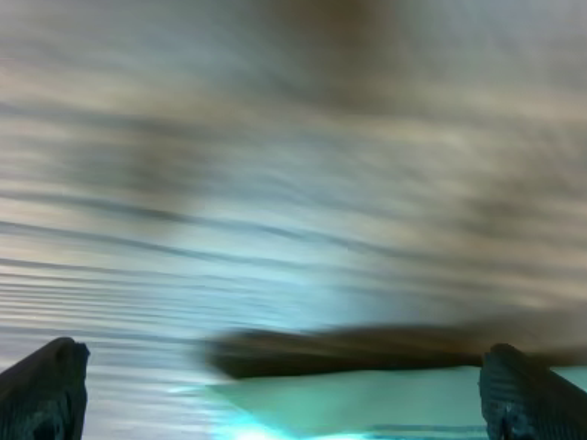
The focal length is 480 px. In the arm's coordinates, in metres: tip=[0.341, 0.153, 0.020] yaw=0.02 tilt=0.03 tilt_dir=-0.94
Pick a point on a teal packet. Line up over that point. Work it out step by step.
Teal packet: at (370, 413)
Where the gripper would land: (294, 280)
Offset right in the picture ≈ 0.019 m
Offset up in the picture ≈ -0.032 m
Picture right, in the arm's axes = (cos(yaw), sin(yaw)) = (cos(0.02), sin(0.02)) = (1.000, 0.020)
Picture up, in the arm's axes = (-sin(yaw), cos(yaw)) = (-0.020, 1.000)
Move = offset right × picture right + offset up × picture up = 0.019 × (1.000, 0.020) + (-0.032) × (-0.020, 1.000) = (0.020, -0.032) m
Target = tip + move = (0.341, 0.153) + (0.020, -0.032) = (0.361, 0.121) m
Distance to move = √(0.020² + (-0.032)²) = 0.038 m
Lined up to begin with (within 0.02 m)? 0.038 ≥ 0.02, so no
